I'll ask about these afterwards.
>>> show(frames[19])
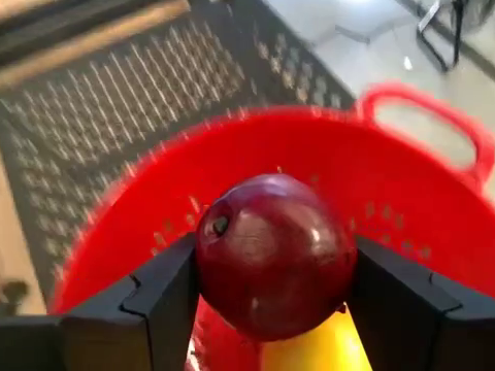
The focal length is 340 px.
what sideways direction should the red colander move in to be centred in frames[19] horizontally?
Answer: Left.
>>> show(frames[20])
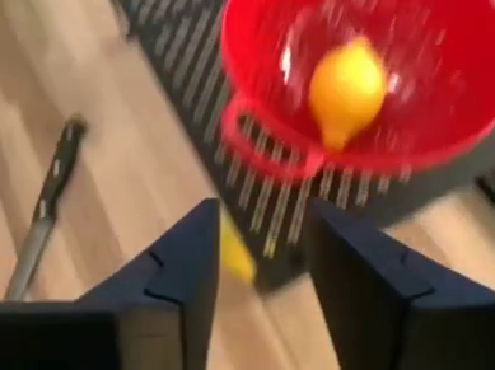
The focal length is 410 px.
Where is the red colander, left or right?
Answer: Right.
